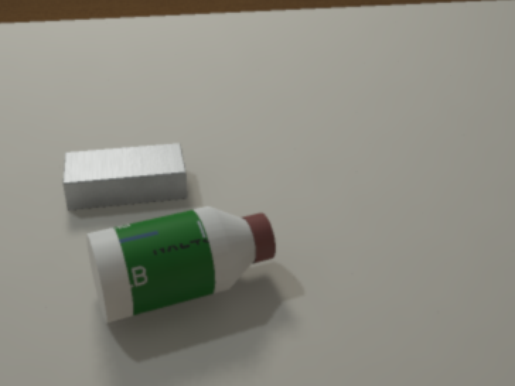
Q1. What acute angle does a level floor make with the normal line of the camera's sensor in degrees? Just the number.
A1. 36

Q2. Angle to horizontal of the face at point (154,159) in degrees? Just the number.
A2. 0

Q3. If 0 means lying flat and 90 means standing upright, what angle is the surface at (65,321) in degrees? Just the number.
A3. 0

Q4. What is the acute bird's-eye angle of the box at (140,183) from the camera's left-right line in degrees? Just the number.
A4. 12

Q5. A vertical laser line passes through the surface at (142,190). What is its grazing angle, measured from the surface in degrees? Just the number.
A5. 0

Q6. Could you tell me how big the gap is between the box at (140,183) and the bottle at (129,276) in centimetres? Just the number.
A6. 6

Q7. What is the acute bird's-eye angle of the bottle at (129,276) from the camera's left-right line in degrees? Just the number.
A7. 23

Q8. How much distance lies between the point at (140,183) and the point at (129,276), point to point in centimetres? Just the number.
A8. 12

